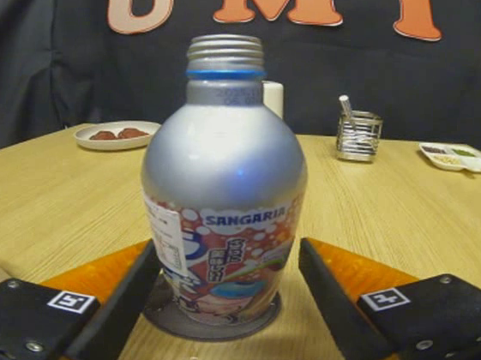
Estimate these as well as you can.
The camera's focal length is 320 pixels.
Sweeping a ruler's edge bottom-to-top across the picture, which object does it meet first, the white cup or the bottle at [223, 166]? the bottle
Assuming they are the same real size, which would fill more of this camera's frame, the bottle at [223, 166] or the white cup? the bottle
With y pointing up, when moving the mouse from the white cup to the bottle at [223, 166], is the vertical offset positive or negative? negative
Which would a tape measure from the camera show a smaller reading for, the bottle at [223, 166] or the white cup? the bottle
